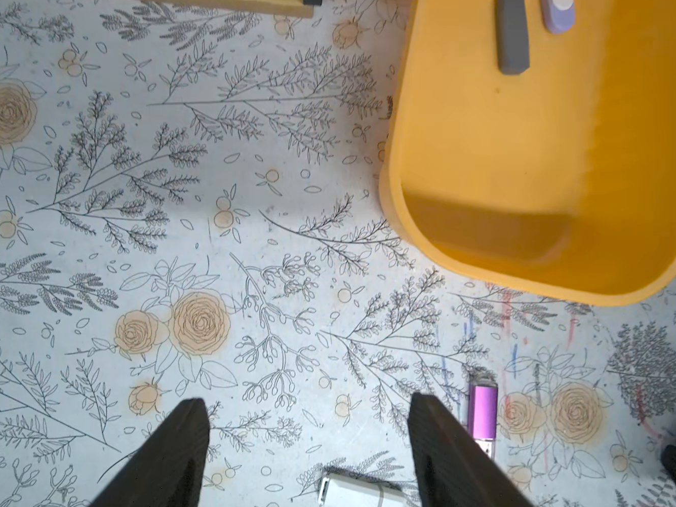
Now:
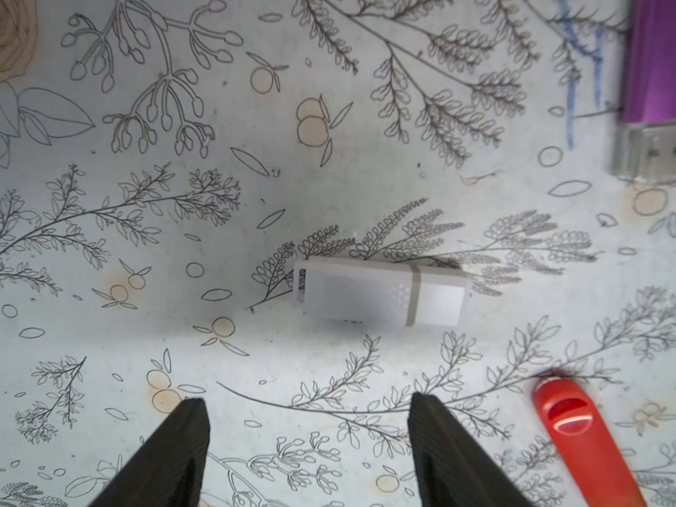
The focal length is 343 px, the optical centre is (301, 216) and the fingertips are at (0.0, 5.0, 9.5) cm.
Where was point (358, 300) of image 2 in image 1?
[351, 503]
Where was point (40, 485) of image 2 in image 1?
out of view
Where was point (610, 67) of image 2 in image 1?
[462, 407]
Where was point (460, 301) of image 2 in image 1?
out of view
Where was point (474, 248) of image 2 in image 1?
[408, 480]
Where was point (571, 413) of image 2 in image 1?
out of view
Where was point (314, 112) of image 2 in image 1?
[344, 401]
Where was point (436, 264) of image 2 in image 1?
[390, 486]
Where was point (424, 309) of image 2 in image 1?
out of view
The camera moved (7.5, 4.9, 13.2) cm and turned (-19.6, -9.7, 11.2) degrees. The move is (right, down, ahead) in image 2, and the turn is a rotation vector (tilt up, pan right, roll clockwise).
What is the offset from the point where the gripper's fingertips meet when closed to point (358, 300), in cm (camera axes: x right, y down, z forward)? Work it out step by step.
Match in image 1: (351, 503)
Lens distortion: small
Without the rotation = (351, 503) rotated by (19.6, 9.7, -11.2) degrees = (435, 334)
Disparity in x = 435 - 358 = 77 px
Pixels from centre = 435 - 301 = 134 px
Depth = (focal length * move right - pixels from centre * move ahead) / disparity = (343 * 7.5 - 134 * 13.2) / 77 = (2572.5 - 1768.8) / 77 = 803.7 / 77 = 10.4 cm
Right of the camera = (x - centre x) * depth / focal length = (358 - 301) * 10.4 / 343 = 1.7 cm
Down from the camera = (y - centre y) * depth / focal length = (300 - 216) * 10.4 / 343 = 2.5 cm
From the fingertips = (right, down, depth) - fingertips = (1.7, 2.5, 10.4) - (0.0, 5.0, 9.5) = (1.7, -2.5, 0.9) cm
Between the fingers? no
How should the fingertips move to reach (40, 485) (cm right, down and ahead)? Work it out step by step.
Match in image 1: out of view, so can't triangulate
Estimated depth: about 15.4 cm
Right of the camera: about -11.8 cm
Down from the camera: about 11.4 cm
From the fingertips = (right, down, depth) - fingertips = (-11.8, 11.4, 15.4) - (0.0, 5.0, 9.5) = (-11.8, 6.4, 5.9) cm
Between the fingers? no
